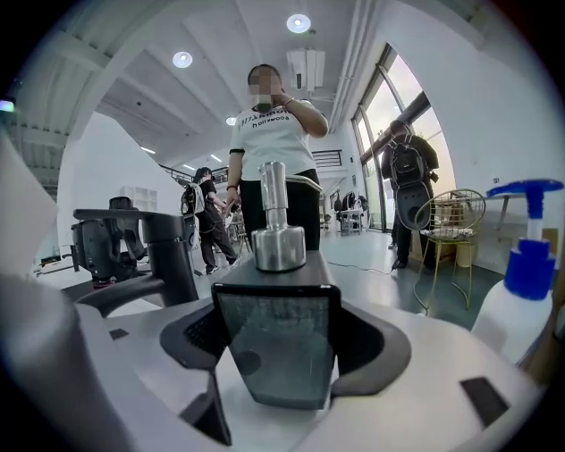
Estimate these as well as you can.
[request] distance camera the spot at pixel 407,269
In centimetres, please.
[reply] 108.5 centimetres
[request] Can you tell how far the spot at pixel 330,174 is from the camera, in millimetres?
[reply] 5322 millimetres
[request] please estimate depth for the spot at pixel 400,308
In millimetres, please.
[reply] 622 millimetres
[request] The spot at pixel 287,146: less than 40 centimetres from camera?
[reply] No
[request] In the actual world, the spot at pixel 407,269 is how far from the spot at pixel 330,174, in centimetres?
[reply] 502.1 centimetres
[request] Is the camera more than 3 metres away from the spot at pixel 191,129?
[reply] Yes
